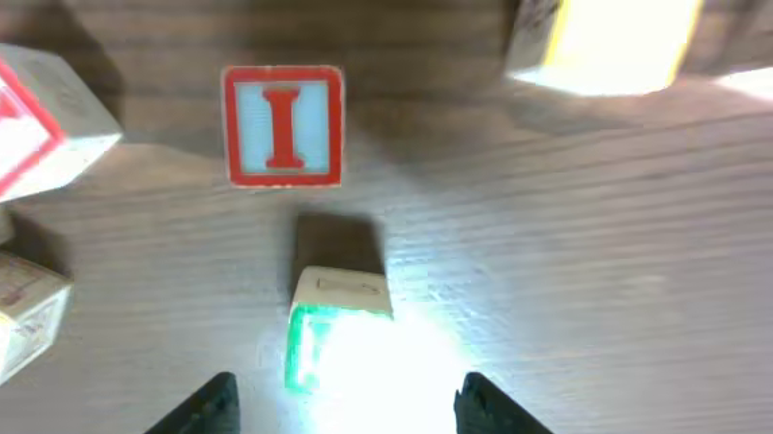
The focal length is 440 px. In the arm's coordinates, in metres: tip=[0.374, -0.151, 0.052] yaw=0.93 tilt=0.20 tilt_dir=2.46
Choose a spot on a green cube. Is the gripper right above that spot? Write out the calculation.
Green cube: at (331, 330)
Where the gripper would land: (340, 332)
Gap right in the picture ~ -0.002 m
Gap up in the picture ~ 0.001 m
Picture right, in the arm's axes = (cos(yaw), sin(yaw)) = (cos(0.93), sin(0.93)) = (0.598, 0.802)
Picture up, in the arm's axes = (-sin(yaw), cos(yaw)) = (-0.802, 0.598)
Move = gap right * picture right + gap up * picture up = -0.002 * (0.598, 0.802) + 0.001 * (-0.802, 0.598) = (-0.002, -0.001) m
Goal = tip + move = (0.374, -0.151) + (-0.002, -0.001) = (0.372, -0.152) m
Distance to move = sqrt((-0.002)**2 + (-0.001)**2) = 0.002 m
Lined up (within 0.02 m)? 0.002 < 0.02, so yes
